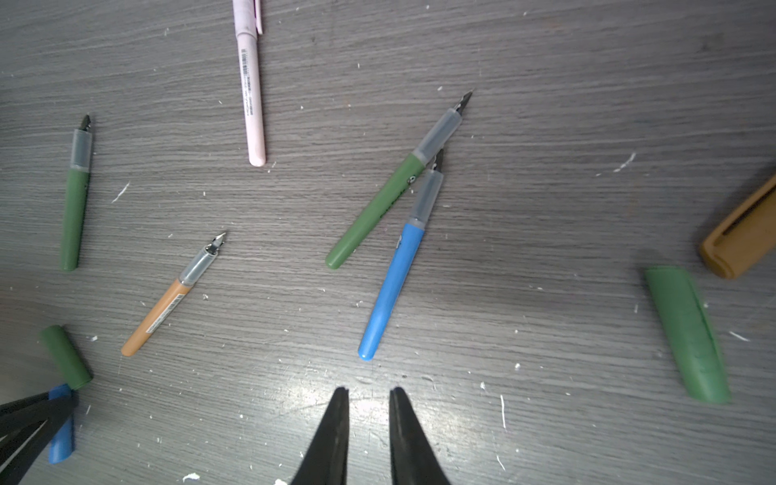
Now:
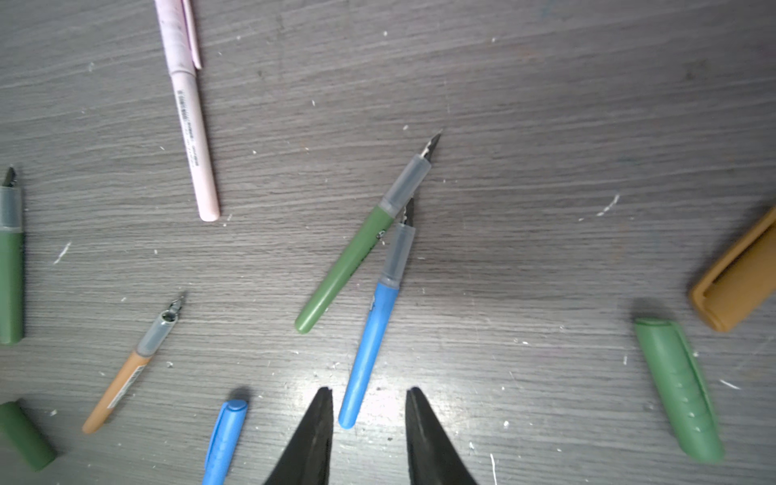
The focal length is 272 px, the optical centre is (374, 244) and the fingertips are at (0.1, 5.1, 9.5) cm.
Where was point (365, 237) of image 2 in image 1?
[396, 182]
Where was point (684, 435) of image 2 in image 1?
[691, 377]
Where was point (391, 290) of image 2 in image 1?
[417, 231]
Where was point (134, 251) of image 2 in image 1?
[185, 193]
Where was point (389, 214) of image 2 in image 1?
[420, 161]
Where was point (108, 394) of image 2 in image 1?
[148, 319]
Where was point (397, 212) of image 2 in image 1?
[428, 161]
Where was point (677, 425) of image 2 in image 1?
[684, 367]
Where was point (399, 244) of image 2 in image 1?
[428, 188]
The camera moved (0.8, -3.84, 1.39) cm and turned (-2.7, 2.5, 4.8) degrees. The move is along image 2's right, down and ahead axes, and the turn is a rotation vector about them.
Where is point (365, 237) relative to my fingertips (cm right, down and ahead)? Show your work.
In image 1: (396, 182)
Lens distortion: small
With the camera's turn undone = (396, 182) rotated by (2.7, -2.5, -4.8) degrees = (378, 167)
Disparity in y = 167 - 237 = -70 px
Pixels from centre = 167 - 244 = -77 px
Depth = (focal length * move down - pixels from centre * move ahead) / disparity = (272 * (-3.84) - (-77) * 1.39) / (-70) = (-1044.48 - (-107.03)) / (-70) = -937.45 / (-70) = 13.4 cm
Right of the camera = (x - centre x) * depth / focal length = (365 - 374) * 13.4 / 272 = -0.4 cm
Down from the camera = (y - centre y) * depth / focal length = (237 - 244) * 13.4 / 272 = -0.3 cm
Offset = (right, down, depth) - fingertips = (-0.4, -0.3, 13.4) - (0.1, 5.1, 9.5) = (-0.5, -5.4, 3.9) cm
Between the fingers? no
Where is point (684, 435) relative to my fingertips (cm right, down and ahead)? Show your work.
In image 1: (691, 377)
Lens distortion: small
With the camera's turn undone = (691, 377) rotated by (2.7, -2.5, -4.8) degrees = (668, 331)
Disparity in y = 331 - 435 = -104 px
Pixels from centre = 331 - 244 = 87 px
Depth = (focal length * move down - pixels from centre * move ahead) / disparity = (272 * (-3.84) - 87 * 1.39) / (-104) = (-1044.48 - 120.93) / (-104) = -1165.41 / (-104) = 11.2 cm
Right of the camera: about 12.8 cm
Down from the camera: about 7.3 cm
Offset = (right, down, depth) - fingertips = (12.8, 7.3, 11.2) - (0.1, 5.1, 9.5) = (12.7, 2.2, 1.7) cm
Between the fingers? no
